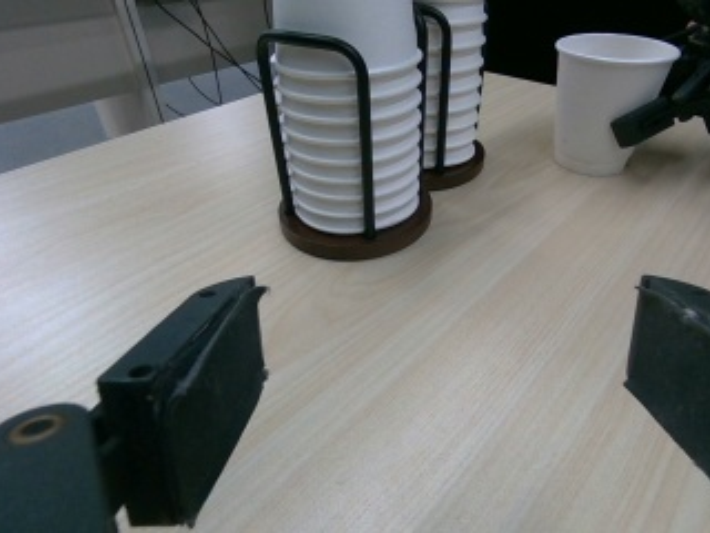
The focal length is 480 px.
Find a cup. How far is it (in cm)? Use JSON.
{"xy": [615, 65], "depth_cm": 33.1}
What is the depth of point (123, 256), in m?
0.298
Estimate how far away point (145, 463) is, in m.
0.066
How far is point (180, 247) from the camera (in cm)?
30.5
